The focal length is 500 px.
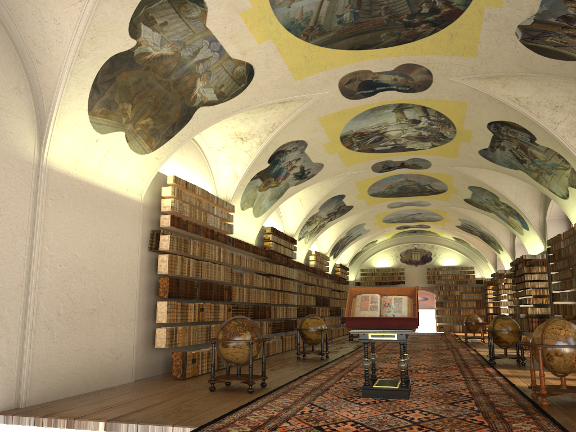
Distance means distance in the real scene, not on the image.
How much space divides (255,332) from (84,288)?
3.40 metres

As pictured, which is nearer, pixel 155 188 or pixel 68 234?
pixel 68 234

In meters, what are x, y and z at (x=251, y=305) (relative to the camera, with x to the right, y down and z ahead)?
(-1.25, 2.74, 17.24)

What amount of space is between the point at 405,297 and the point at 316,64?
6.11 m

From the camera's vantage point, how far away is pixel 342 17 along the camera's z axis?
10.2 m

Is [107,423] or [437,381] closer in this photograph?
[107,423]

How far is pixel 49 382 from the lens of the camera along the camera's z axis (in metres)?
8.59

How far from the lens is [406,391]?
859 centimetres

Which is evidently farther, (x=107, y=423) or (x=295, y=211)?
(x=295, y=211)

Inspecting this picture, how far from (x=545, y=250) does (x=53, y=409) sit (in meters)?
19.4

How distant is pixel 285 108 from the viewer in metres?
13.9

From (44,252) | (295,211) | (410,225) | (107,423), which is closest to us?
(107,423)

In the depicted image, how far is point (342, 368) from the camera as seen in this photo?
13.2m

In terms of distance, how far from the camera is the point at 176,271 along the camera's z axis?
12.0m

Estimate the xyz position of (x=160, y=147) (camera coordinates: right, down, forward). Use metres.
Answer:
(-2.95, -1.82, 11.54)

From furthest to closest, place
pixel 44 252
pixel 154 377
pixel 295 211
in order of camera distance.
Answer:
pixel 295 211 > pixel 154 377 > pixel 44 252

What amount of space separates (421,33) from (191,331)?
8.82 metres

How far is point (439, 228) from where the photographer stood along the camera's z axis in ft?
114

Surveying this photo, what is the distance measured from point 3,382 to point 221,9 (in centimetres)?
733

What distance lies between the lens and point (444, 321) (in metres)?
36.8

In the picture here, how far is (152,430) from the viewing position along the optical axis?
683cm

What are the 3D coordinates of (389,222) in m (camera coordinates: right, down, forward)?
(6.74, -0.23, 33.10)

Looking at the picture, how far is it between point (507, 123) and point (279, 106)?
6.47 meters
